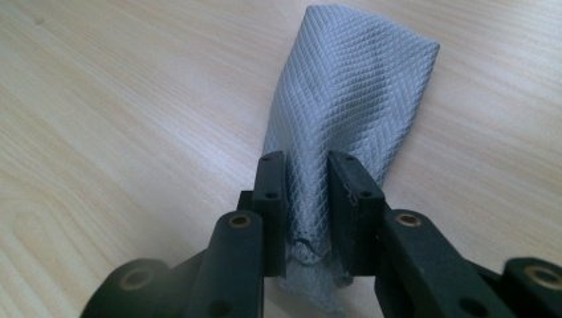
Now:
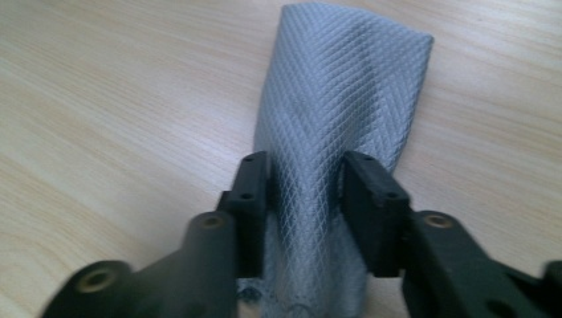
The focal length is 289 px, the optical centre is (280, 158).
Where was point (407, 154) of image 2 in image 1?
[407, 165]
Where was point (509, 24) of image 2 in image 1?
[522, 61]
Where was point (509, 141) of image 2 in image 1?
[510, 167]
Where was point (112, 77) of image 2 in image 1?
[145, 64]
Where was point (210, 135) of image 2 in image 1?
[224, 124]
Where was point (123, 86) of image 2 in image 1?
[154, 73]
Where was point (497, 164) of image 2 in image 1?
[495, 187]
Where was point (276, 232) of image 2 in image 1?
hidden
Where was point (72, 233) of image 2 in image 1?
[85, 193]
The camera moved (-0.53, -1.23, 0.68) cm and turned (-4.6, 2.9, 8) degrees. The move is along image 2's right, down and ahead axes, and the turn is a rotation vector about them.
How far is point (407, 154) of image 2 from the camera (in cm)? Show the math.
In image 1: (407, 165)
Lens distortion: small
Corrected for the turn = (407, 165) rotated by (4.6, -2.9, -8) degrees = (389, 125)
Disparity in y = 125 − 154 = -29 px
Pixels from centre = 125 − 158 = -33 px
Depth = (focal length × move down − pixels from centre × move ahead) / disparity = (289 × (-1.23) − (-33) × 0.68) / (-29) = (-355.47 − (-22.44)) / (-29) = -333.03 / (-29) = 11.5 cm
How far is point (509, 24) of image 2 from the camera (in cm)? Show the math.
In image 1: (522, 61)
Lens distortion: small
Corrected for the turn = (522, 61) rotated by (4.6, -2.9, -8) degrees = (489, 7)
Disparity in x = 489 − 509 = -20 px
Pixels from centre = 489 − 280 = 209 px
Depth = (focal length × move right − pixels from centre × move ahead) / disparity = (289 × (-0.53) − 209 × 0.68) / (-20) = (-153.17 − 142.12) / (-20) = -295.29 / (-20) = 14.8 cm
